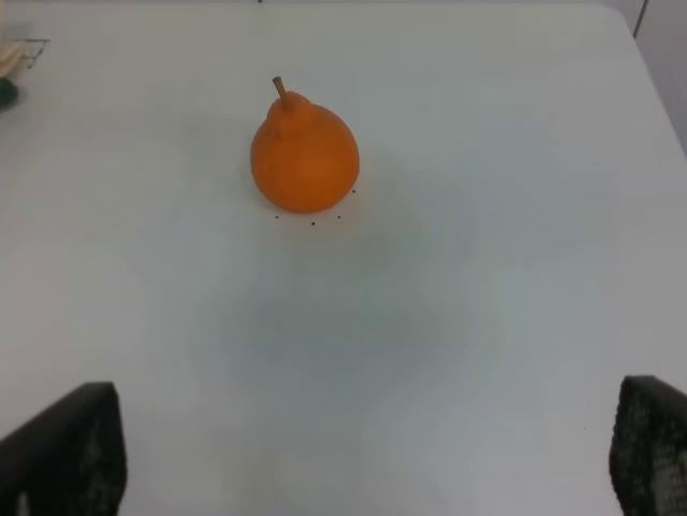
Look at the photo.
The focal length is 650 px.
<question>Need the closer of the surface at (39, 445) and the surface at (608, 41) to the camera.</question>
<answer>the surface at (39, 445)</answer>
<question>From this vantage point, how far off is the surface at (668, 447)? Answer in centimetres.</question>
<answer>about 11.1 centimetres</answer>
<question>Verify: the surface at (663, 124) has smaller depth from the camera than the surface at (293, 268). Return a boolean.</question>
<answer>false</answer>
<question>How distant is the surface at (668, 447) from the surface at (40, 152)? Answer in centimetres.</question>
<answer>about 52.5 centimetres</answer>
